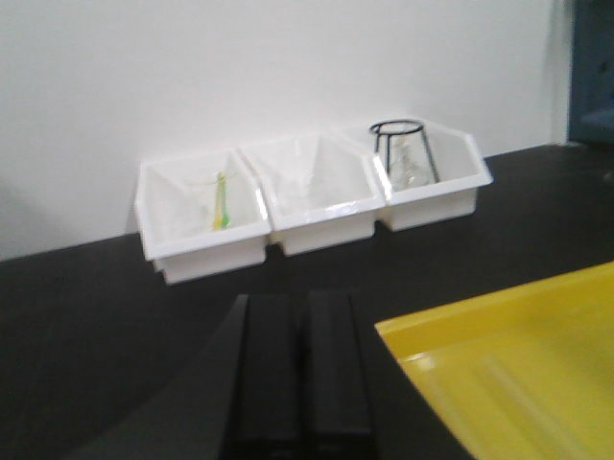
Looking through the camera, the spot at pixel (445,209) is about 682 mm away.
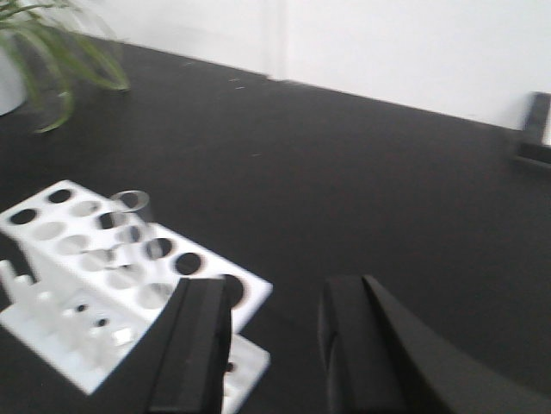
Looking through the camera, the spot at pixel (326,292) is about 108 mm away.
